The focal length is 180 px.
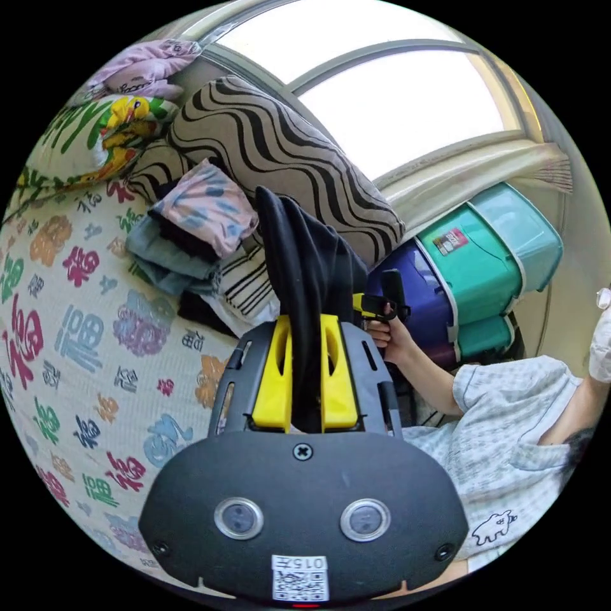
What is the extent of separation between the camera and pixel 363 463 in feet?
0.14

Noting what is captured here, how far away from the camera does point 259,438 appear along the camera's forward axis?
4.8cm

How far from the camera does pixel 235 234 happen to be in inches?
7.30

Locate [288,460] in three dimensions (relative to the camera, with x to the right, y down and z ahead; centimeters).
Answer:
(-0.6, 4.5, 4.3)

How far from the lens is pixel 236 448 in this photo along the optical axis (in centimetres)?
4.5

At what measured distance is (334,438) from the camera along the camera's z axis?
4.9 cm

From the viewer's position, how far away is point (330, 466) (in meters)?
0.04

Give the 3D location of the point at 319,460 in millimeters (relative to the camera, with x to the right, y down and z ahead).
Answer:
(4, 45, 43)

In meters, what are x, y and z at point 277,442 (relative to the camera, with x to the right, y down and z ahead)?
(-0.010, 0.041, 0.048)

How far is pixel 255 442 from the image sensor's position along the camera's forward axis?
0.05 metres

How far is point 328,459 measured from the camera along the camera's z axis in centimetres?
4.3

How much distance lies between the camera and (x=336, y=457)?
4.4 centimetres
